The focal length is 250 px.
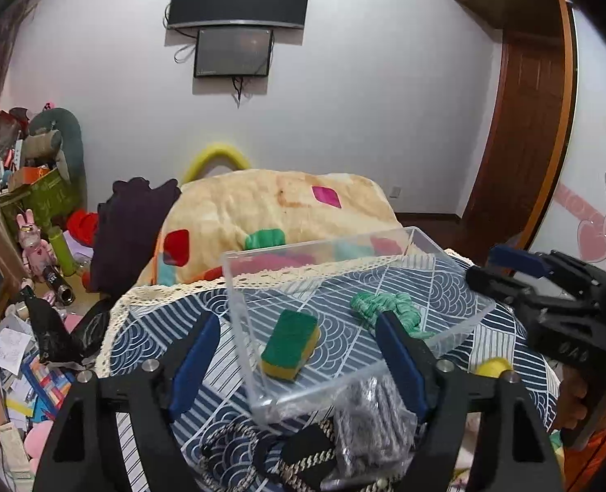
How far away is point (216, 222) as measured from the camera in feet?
1.947

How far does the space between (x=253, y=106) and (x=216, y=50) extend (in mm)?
405

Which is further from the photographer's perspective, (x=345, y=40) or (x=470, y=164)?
(x=470, y=164)

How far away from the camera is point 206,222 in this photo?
1.915ft

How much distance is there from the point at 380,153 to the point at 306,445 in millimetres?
1755

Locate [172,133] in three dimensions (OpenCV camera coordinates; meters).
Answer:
(-0.739, -0.641, 1.187)

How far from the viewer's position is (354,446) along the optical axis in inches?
4.80

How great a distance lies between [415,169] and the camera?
5.789 feet

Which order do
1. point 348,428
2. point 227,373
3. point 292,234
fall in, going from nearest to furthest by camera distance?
point 348,428
point 227,373
point 292,234

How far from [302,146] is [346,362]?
4.676 ft

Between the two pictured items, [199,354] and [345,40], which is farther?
[345,40]

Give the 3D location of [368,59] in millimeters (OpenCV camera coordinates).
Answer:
(407, -1148, 1200)

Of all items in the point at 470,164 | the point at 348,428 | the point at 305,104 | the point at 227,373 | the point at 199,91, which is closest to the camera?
the point at 348,428

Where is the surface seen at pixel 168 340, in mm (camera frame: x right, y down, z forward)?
(-148, 104, 235)

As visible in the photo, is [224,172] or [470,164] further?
[470,164]

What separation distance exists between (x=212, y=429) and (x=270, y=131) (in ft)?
4.764

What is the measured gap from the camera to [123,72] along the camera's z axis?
862mm

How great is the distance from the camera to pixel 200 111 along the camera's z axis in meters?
1.166

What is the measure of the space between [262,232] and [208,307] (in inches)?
13.01

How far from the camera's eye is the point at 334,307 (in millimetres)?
294

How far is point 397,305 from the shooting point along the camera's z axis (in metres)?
0.249

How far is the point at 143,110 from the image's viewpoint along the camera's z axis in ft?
3.434

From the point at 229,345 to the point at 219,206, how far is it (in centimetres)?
47.2
